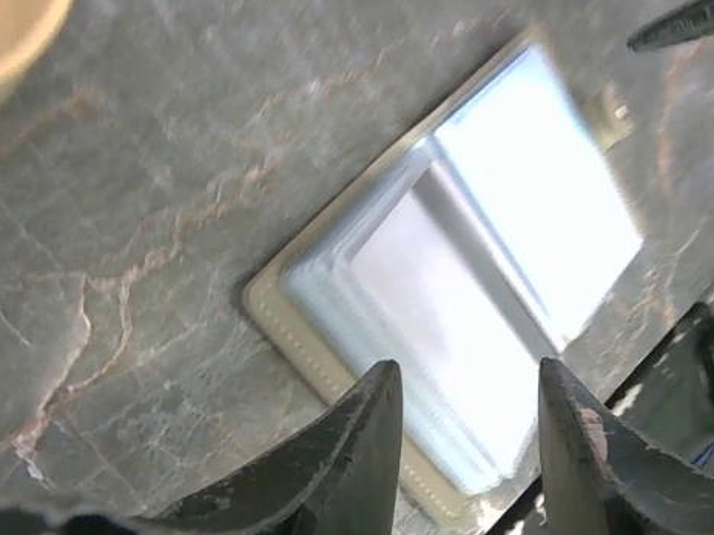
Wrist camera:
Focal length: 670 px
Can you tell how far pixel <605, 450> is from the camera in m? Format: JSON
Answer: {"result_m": 0.088}
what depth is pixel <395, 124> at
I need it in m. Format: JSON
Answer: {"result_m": 0.221}
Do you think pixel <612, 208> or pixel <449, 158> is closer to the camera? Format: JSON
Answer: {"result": "pixel <449, 158>"}
